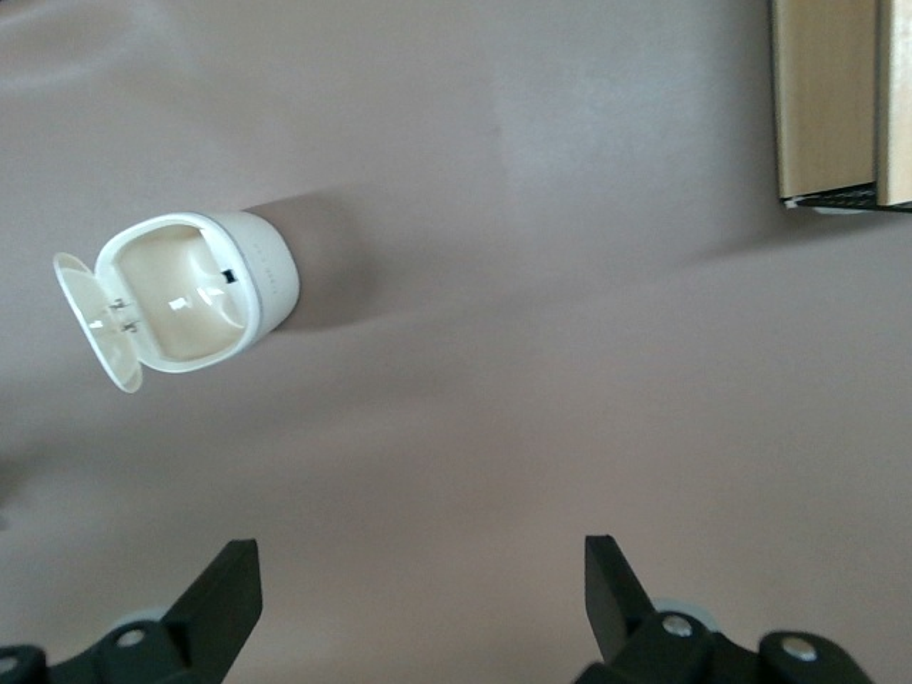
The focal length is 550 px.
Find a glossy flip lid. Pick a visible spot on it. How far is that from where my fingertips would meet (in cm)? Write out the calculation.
Where the fingertips would meet: at (427, 531), depth ≈ 15.5 cm
Glossy flip lid: at (90, 302), depth ≈ 41.8 cm
Forward = object depth - fingertip depth = 41.8 - 15.5 = 26.3 cm
Right of the fingertips ≈ -27.6 cm
Down from the fingertips ≈ -8.4 cm
Total distance = sqrt(forward^2 + right^2 + down^2) = sqrt(26.3^2 + (-27.6)^2 + (-8.4)^2) = 39.0 cm
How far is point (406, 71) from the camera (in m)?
0.527
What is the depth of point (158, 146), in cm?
56.1
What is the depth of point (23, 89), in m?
0.555
